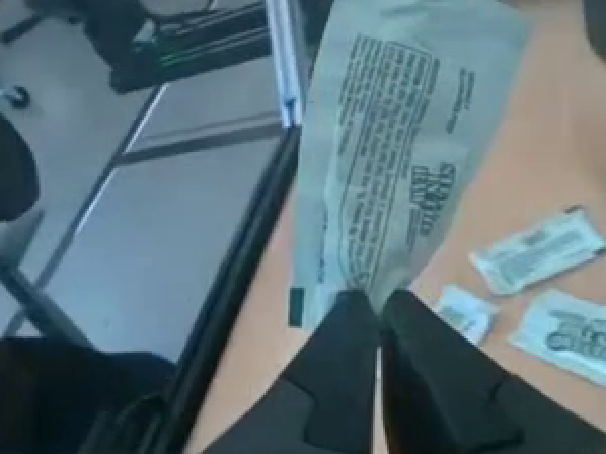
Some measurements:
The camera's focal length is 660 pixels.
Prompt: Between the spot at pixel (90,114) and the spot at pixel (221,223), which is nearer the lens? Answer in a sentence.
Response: It looks like the spot at pixel (221,223) is nearer.

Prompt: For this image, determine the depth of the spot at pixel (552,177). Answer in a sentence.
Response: Its depth is about 36.0 cm.

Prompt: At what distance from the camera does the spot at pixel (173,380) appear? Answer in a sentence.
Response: It's 39.9 cm away.

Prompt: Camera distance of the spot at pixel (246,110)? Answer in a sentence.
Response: It's 235.6 cm away.

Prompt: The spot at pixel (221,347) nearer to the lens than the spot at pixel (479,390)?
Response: No.

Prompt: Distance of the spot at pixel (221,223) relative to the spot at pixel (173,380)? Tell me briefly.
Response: Just about 157.2 cm.

